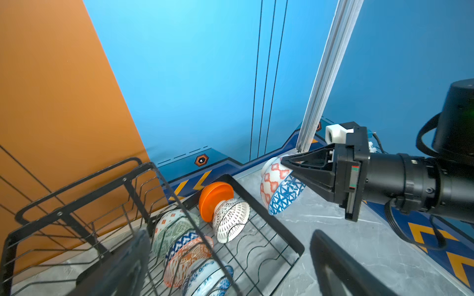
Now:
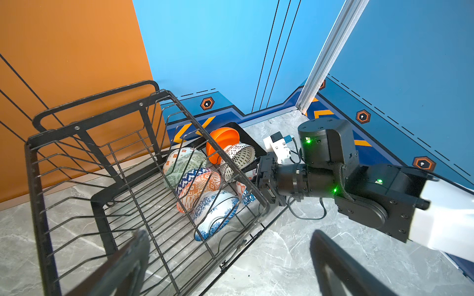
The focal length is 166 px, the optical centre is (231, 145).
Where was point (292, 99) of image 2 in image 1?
[291, 142]
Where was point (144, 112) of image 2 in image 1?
[128, 185]
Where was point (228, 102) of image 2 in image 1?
[223, 155]
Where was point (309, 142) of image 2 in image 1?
moved
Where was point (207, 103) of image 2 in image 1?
[201, 160]
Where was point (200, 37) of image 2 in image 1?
[186, 106]
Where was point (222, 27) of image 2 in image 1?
[206, 95]
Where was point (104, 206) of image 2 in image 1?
hidden
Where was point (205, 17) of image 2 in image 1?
[188, 91]
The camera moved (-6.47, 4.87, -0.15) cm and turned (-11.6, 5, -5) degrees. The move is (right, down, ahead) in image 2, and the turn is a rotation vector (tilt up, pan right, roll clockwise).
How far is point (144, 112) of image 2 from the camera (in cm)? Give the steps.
In image 1: (128, 185)
Lens distortion: small
Corrected for the turn = (128, 185) rotated by (11.6, -5, 5) degrees = (108, 142)
Parallax in x = 108 − 144 = -36 px
Pixels from centre = 108 − 231 = -123 px
Depth = (focal length × move right − pixels from centre × move ahead) / parallax = (166 × (-6.47) − (-123) × (-0.15)) / (-36) = (-1074.02 − 18.45) / (-36) = -1092.47 / (-36) = 30.3 cm
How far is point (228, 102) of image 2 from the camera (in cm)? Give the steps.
In image 1: (223, 155)
Lens distortion: small
Corrected for the turn = (223, 155) rotated by (11.6, -5, 5) degrees = (209, 120)
Parallax in x = 209 − 228 = -19 px
Pixels from centre = 209 − 231 = -22 px
Depth = (focal length × move right − pixels from centre × move ahead) / parallax = (166 × (-6.47) − (-22) × (-0.15)) / (-19) = (-1074.02 − 3.3) / (-19) = -1077.32 / (-19) = 56.7 cm
